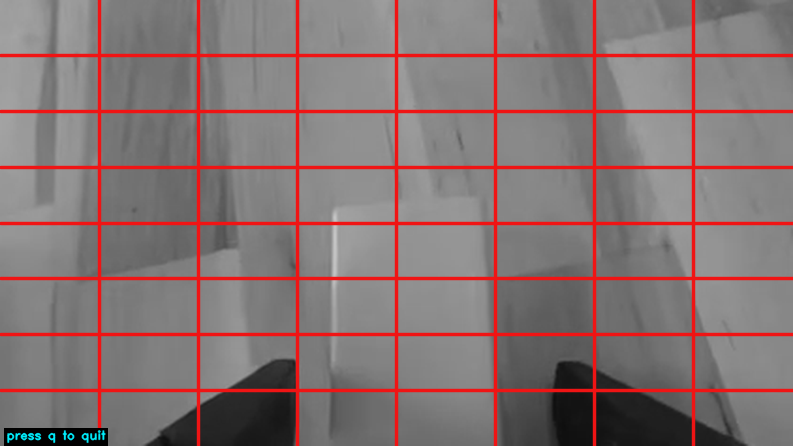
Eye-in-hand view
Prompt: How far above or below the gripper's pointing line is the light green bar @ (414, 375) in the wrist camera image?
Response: 0.2 in up in the wrist view.

